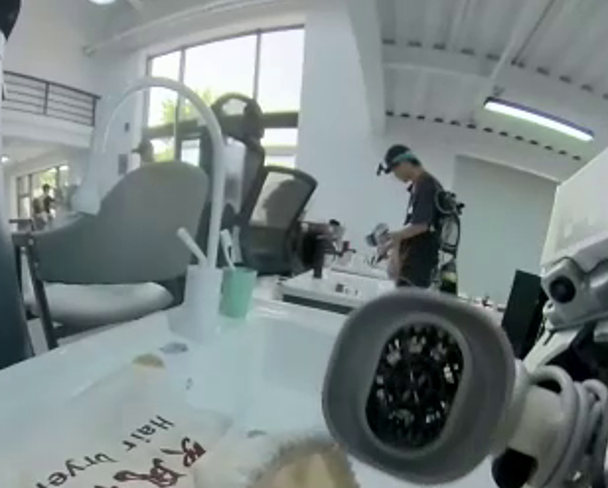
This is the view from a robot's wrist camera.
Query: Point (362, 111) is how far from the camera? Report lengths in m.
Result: 5.021
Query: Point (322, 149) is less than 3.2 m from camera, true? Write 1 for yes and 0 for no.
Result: 0
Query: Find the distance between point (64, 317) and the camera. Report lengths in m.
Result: 0.548
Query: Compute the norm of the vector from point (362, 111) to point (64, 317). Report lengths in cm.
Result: 523.0
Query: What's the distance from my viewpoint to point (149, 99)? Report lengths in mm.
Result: 5632
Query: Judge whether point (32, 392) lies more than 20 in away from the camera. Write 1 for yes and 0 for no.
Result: 0
